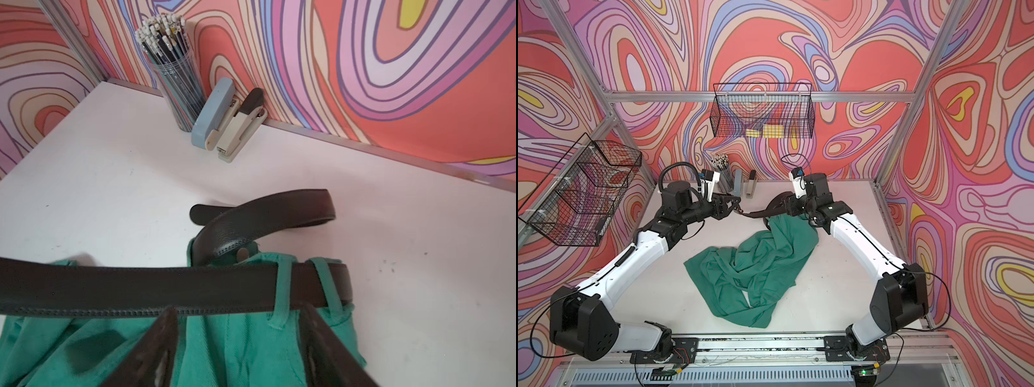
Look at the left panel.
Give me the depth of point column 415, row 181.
Maybe 39.5 cm.
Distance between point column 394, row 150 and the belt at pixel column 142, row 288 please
It's about 48.1 cm.
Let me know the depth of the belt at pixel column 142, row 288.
The camera is 15.8 cm from the belt at pixel column 142, row 288.
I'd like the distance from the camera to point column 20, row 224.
Estimated at 40.9 cm.
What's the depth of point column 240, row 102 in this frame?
Estimated at 51.6 cm.
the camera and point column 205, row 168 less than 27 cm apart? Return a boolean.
false
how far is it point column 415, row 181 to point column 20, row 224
About 76.7 cm, straight-line.
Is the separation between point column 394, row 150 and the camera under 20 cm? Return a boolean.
false
